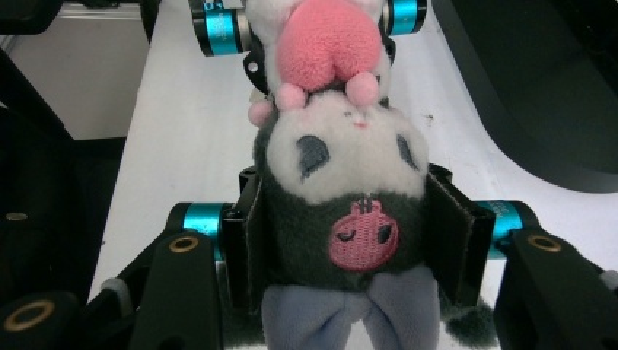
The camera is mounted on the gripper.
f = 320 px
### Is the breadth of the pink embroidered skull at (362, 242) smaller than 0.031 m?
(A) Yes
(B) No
A

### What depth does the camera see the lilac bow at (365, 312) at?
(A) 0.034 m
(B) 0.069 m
B

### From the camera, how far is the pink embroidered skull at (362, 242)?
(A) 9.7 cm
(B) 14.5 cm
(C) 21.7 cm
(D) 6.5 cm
D

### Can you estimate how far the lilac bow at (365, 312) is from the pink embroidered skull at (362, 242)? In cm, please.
1.6 cm

